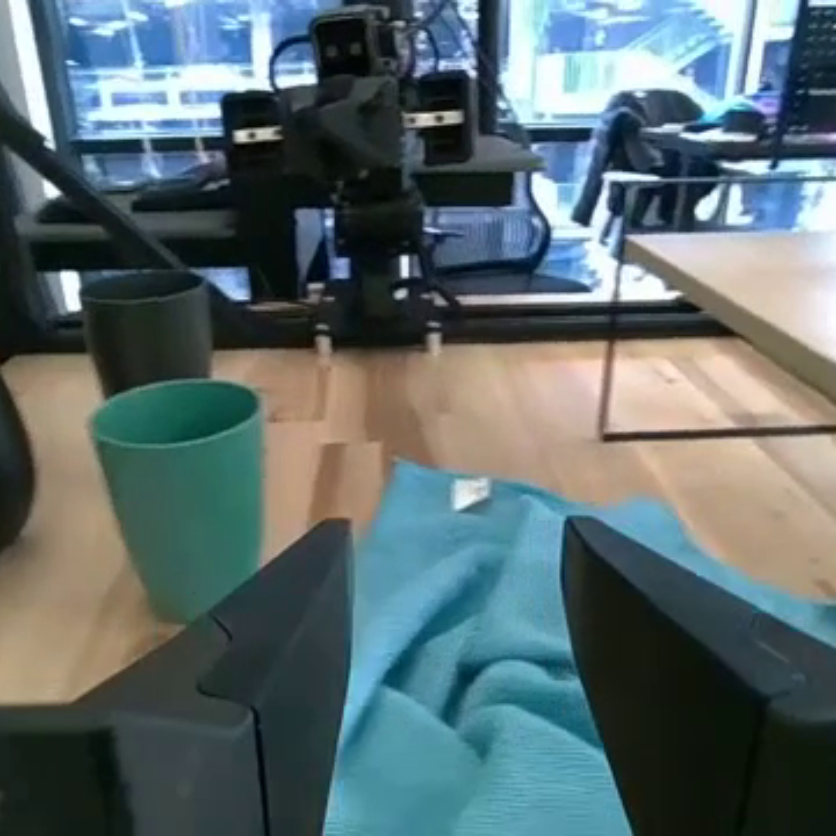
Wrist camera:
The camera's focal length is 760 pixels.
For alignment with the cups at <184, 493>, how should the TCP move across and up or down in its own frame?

left: 10.3 cm; down: 8.8 cm

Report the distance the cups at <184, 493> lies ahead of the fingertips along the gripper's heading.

roughly 20.0 cm

